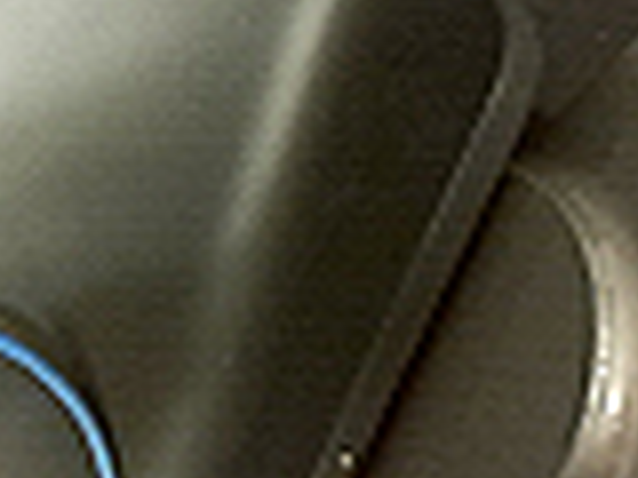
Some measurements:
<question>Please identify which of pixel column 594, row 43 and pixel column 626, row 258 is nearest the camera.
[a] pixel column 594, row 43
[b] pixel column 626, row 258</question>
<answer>b</answer>
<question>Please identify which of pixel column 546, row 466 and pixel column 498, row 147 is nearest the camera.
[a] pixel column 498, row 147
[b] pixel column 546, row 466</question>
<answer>b</answer>
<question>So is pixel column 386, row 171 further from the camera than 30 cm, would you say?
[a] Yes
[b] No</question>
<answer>b</answer>
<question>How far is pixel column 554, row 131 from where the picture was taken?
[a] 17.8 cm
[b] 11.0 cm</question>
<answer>a</answer>
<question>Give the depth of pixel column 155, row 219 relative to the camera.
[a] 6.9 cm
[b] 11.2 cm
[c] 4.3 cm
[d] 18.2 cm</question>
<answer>d</answer>
